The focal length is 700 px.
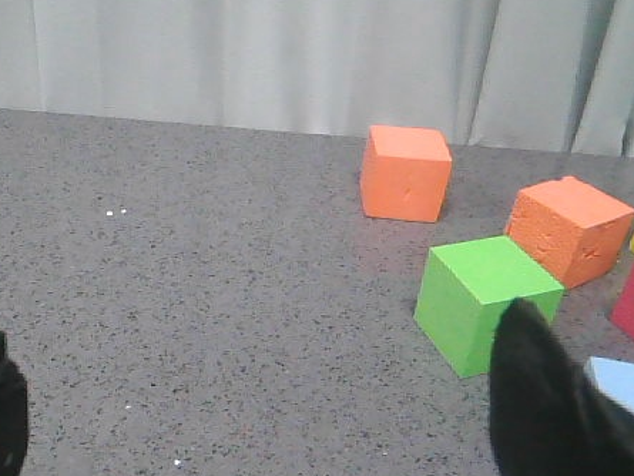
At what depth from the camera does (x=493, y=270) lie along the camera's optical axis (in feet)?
1.464

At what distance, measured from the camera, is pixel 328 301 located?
1.639 feet

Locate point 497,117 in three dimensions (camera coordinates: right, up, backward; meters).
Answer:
(0.184, 0.123, -0.726)

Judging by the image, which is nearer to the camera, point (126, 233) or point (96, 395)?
point (96, 395)

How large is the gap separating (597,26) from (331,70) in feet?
0.835

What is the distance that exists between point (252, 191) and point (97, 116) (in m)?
0.213

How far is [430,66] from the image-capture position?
69.8 centimetres

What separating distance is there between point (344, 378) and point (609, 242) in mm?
239

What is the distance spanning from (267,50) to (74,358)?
0.383 meters

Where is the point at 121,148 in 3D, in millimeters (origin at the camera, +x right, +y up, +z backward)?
(-187, 85, -658)

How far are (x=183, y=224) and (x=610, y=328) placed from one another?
1.077 ft

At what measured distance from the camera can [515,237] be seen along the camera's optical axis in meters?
0.555

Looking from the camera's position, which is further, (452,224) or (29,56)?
(29,56)

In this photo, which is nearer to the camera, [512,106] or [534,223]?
[534,223]

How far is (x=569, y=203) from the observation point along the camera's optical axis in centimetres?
53.3

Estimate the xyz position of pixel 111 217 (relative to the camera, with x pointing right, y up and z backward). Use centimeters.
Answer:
(-16.6, 1.7, -55.8)

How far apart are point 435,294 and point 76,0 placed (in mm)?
441

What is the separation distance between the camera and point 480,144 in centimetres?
74.8

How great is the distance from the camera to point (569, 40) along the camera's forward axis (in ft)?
2.235

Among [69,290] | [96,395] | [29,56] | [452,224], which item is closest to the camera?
[96,395]

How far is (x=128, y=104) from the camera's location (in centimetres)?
70.9

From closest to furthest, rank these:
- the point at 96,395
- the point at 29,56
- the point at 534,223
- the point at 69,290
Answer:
the point at 96,395, the point at 69,290, the point at 534,223, the point at 29,56

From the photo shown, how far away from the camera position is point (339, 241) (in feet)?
1.855
